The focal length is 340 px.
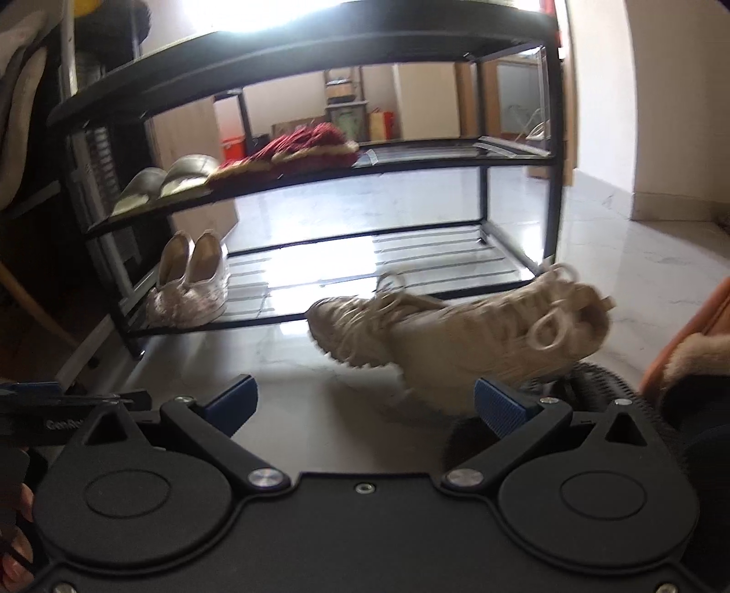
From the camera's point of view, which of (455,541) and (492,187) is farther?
(492,187)

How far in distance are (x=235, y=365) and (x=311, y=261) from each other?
1.126ft

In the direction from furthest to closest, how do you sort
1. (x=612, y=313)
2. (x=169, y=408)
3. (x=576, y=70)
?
(x=576, y=70) > (x=612, y=313) > (x=169, y=408)

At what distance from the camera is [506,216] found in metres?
0.948

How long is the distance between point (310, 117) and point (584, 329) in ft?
9.331

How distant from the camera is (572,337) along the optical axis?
0.235 metres

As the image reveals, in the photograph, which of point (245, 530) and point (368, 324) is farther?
point (368, 324)

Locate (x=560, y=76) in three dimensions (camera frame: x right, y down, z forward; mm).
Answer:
(276, -312, 345)

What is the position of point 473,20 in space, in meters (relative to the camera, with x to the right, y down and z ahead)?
(0.135, -0.345, 0.303)

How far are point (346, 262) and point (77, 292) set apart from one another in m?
0.713

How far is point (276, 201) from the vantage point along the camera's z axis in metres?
1.405

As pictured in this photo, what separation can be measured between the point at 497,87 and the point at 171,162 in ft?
7.990

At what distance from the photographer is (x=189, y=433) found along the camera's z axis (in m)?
0.067

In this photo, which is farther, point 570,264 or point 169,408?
point 570,264

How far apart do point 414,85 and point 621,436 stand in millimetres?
2759

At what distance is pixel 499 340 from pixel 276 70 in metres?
0.560

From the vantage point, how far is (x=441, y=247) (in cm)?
78.6

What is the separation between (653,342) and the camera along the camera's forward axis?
1.356 ft

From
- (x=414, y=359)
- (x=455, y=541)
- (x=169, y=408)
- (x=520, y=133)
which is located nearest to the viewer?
(x=455, y=541)

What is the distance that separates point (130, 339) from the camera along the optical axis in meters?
0.525

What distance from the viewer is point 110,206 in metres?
0.597

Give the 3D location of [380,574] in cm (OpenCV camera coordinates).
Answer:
(0.2, 3.8, 3.5)

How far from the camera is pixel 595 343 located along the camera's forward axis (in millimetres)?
276
